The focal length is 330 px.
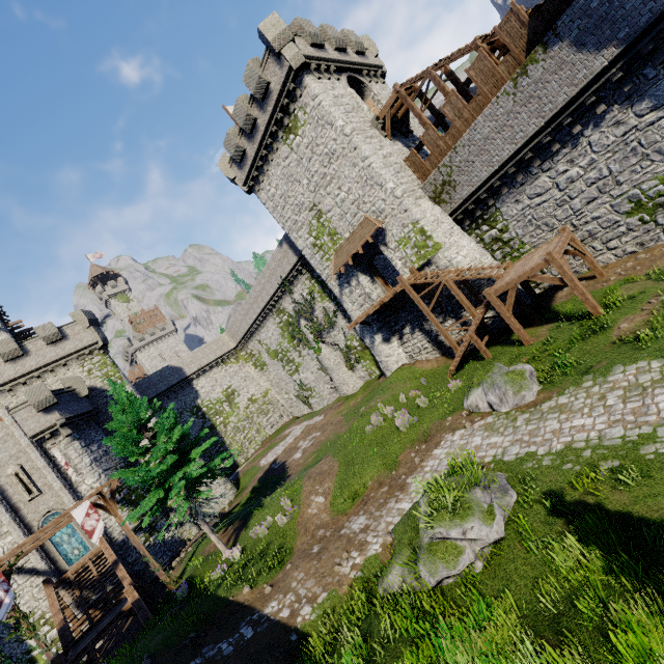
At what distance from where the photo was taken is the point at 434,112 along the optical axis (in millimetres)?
20984

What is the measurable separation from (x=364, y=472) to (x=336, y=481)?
62.8 inches

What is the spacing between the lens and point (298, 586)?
11.1 metres

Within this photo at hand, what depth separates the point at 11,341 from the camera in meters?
28.2

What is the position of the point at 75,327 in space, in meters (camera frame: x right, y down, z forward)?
(-24.40, -0.44, 31.55)

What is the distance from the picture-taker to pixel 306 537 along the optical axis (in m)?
14.2

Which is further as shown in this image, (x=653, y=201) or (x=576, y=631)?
(x=653, y=201)

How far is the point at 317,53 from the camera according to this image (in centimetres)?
2128

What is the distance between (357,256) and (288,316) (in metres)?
14.7

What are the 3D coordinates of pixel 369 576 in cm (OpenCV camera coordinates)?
(112, 723, 982)

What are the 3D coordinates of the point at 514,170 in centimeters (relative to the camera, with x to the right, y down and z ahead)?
(940, -833, 1714)

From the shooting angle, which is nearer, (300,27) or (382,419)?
(382,419)

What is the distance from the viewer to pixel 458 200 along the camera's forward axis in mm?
20141

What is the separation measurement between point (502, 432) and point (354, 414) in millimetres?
17972

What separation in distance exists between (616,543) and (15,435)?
109 ft

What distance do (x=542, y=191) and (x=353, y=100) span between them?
13.4 m

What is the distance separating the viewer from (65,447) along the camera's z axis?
2517cm

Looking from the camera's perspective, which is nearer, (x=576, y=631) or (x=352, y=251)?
(x=576, y=631)

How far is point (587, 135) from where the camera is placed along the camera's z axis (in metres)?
14.6

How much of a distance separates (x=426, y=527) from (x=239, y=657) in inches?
260

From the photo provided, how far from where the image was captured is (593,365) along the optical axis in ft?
36.3

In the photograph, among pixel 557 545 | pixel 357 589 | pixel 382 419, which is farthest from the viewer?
pixel 382 419

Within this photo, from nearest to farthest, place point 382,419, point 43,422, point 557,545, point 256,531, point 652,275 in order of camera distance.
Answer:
1. point 557,545
2. point 652,275
3. point 256,531
4. point 382,419
5. point 43,422
